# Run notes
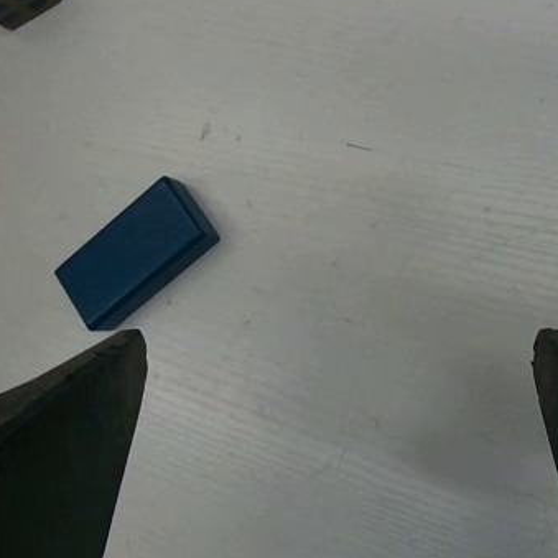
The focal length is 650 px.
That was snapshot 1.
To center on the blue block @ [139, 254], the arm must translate left.
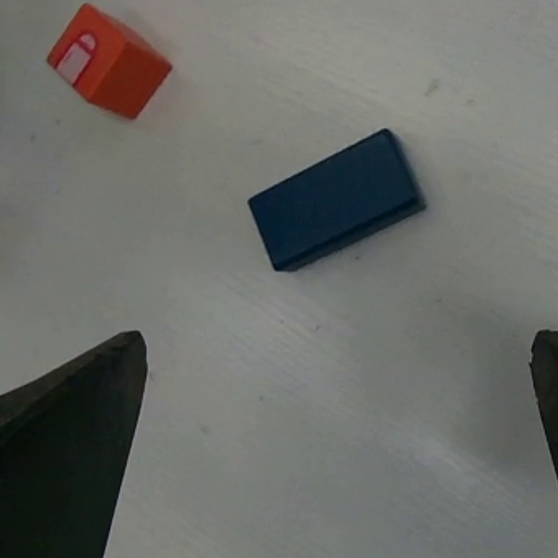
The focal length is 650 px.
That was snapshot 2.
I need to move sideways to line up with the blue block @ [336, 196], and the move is 0.003 m left.
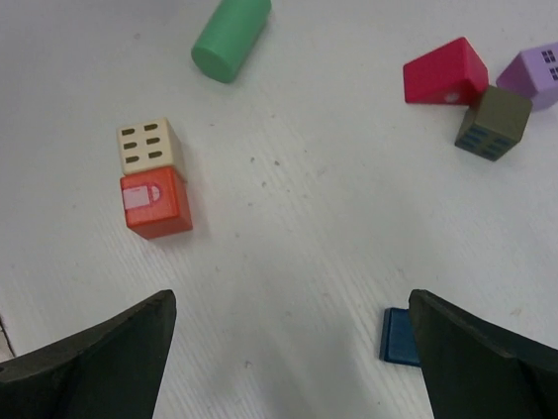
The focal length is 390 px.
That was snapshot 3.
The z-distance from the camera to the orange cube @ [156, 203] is 0.208 m.
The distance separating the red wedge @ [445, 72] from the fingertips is 0.178 m.
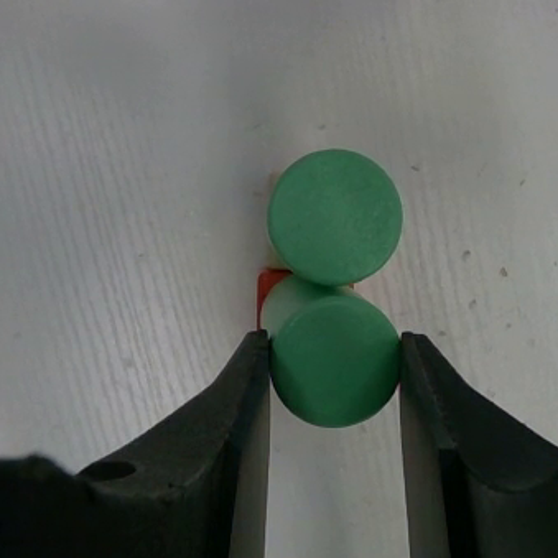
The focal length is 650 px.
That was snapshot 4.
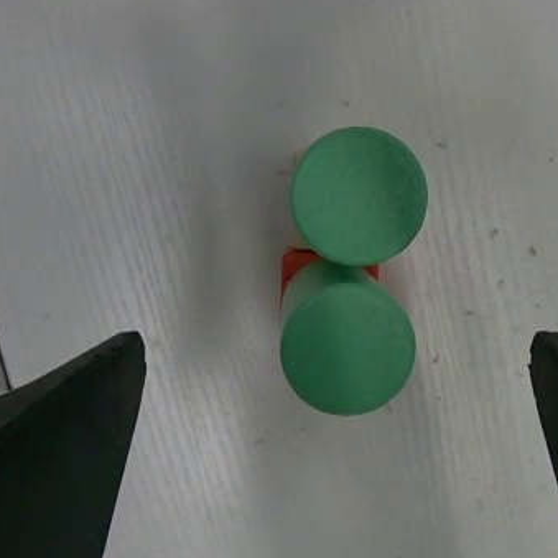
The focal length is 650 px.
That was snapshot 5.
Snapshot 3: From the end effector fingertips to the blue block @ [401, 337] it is 0.089 m.
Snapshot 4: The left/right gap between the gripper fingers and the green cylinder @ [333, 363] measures 0.002 m left.
